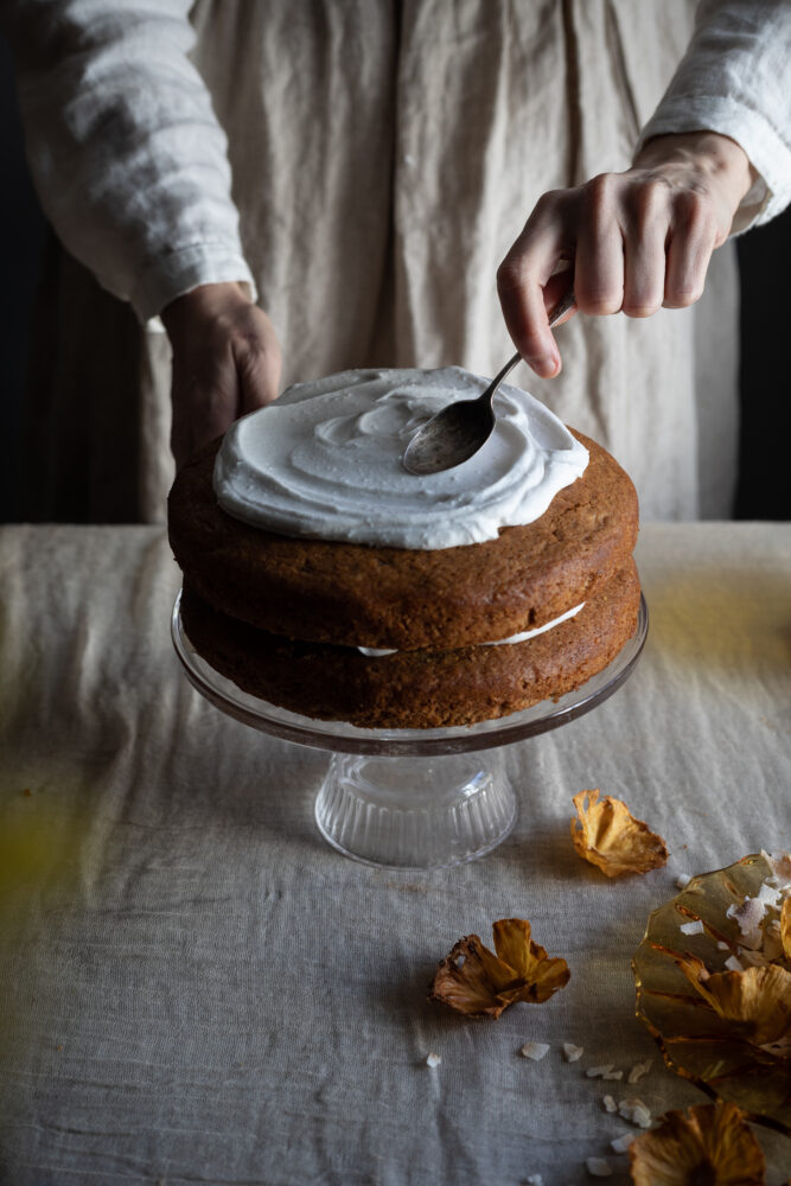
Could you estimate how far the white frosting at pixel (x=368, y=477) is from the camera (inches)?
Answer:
Approximately 30.4 in.
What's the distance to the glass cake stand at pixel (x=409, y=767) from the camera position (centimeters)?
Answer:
About 88.8 cm from the camera.
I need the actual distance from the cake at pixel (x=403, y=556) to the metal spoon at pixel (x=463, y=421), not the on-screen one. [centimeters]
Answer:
My estimate is 9.2 cm.
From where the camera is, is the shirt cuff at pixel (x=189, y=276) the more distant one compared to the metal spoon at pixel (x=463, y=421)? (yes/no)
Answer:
yes
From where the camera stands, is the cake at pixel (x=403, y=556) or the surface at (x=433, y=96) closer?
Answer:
The cake at pixel (x=403, y=556), by the look of it.
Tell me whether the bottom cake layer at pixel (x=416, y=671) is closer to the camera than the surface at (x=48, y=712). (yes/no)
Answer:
yes
